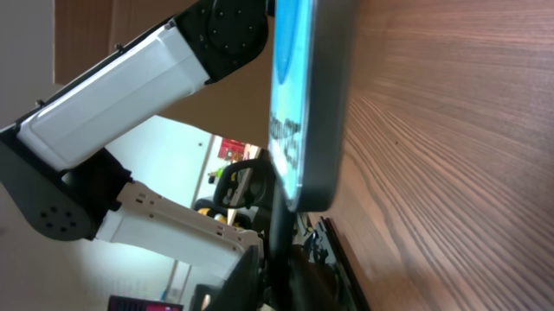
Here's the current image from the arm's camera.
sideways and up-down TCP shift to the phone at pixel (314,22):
right: 6 millimetres and up: 72 millimetres
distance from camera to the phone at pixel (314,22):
42 millimetres
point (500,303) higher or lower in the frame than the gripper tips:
lower
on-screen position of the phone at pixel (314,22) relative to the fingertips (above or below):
above
